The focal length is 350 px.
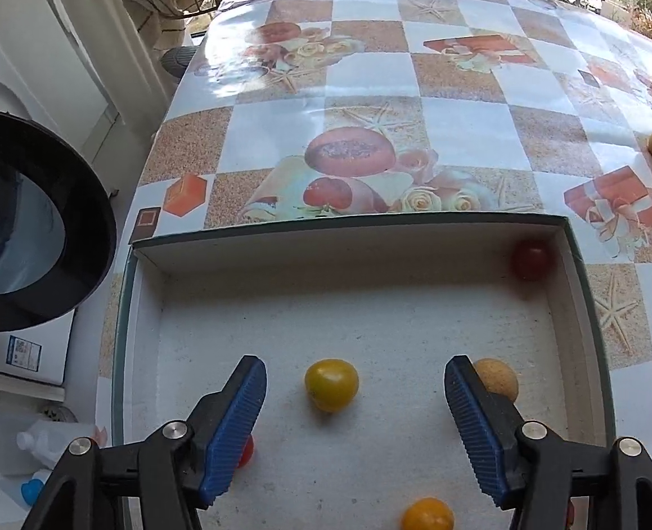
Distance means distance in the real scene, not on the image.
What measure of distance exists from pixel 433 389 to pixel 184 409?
11.6 cm

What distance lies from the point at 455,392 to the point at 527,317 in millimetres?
79

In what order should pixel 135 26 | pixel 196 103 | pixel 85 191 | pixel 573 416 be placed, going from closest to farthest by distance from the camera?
pixel 573 416 < pixel 196 103 < pixel 85 191 < pixel 135 26

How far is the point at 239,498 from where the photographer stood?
5.02 inches

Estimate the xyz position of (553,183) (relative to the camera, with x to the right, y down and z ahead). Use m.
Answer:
(0.142, -0.053, 0.180)

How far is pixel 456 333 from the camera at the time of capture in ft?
0.490

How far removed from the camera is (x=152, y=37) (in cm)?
61.1

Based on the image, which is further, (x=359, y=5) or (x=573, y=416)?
(x=359, y=5)

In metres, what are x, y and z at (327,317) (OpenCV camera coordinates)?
(0.001, 0.024, 0.158)

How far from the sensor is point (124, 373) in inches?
5.04

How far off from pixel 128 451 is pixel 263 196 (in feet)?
0.492

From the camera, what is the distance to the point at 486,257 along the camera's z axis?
0.161 meters

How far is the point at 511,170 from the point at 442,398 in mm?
141

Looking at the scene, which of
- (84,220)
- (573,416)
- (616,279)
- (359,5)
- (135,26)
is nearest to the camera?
(573,416)

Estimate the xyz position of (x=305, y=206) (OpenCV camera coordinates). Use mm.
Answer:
(-11, -31, 186)

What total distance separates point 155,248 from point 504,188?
0.190 m

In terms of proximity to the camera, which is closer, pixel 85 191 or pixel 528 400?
pixel 528 400

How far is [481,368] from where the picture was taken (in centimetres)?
12.3

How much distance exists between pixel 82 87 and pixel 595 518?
135.3cm

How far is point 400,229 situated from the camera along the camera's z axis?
14.7cm

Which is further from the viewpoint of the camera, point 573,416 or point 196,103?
point 196,103

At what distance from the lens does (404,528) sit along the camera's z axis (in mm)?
106

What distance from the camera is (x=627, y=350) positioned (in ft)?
0.444
